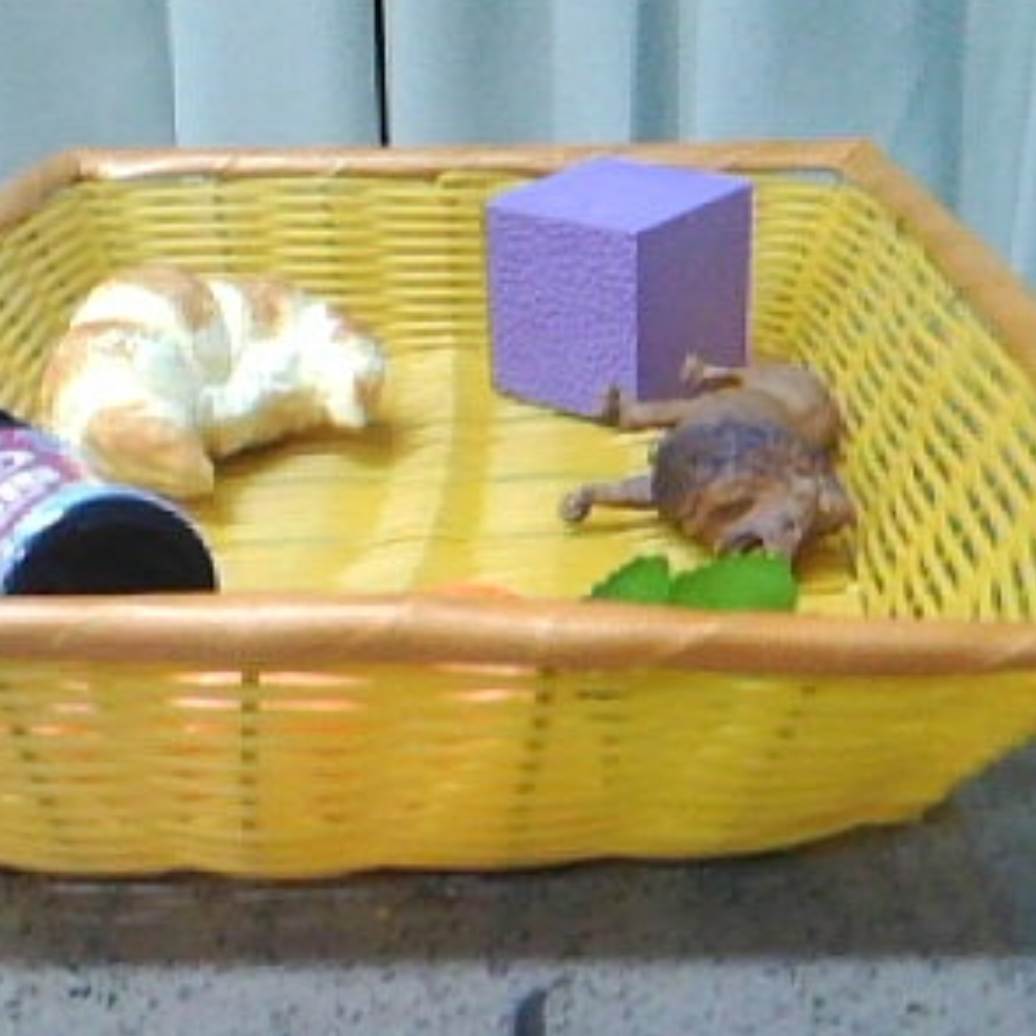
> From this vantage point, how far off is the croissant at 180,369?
roughly 0.480 meters
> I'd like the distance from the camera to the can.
roughly 0.350 meters
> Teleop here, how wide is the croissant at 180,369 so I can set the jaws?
roughly 0.092 meters
